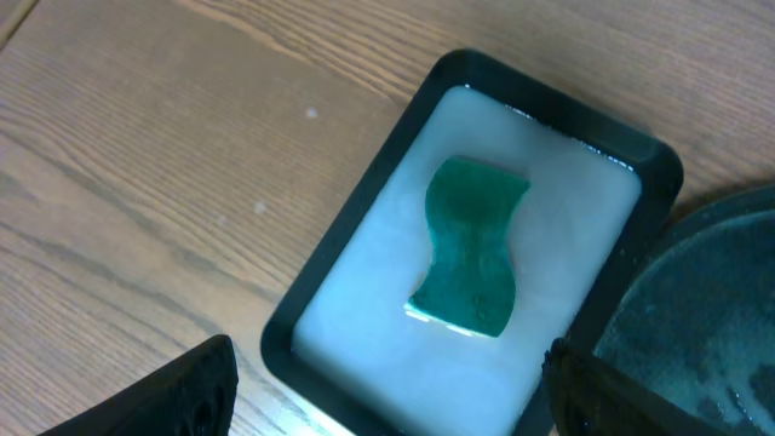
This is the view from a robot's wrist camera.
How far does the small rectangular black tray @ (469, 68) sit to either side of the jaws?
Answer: Right by 5.9 cm
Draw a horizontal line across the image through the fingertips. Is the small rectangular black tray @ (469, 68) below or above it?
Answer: Above
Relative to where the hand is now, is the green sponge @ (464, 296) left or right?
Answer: Right
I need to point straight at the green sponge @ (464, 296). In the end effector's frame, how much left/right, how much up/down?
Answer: Right by 4.9 cm, then down by 9.0 cm
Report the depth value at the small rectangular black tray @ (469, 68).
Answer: 29.7 cm
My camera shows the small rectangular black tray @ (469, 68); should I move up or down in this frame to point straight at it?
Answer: Up
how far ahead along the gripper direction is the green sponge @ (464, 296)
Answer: 14.2 cm
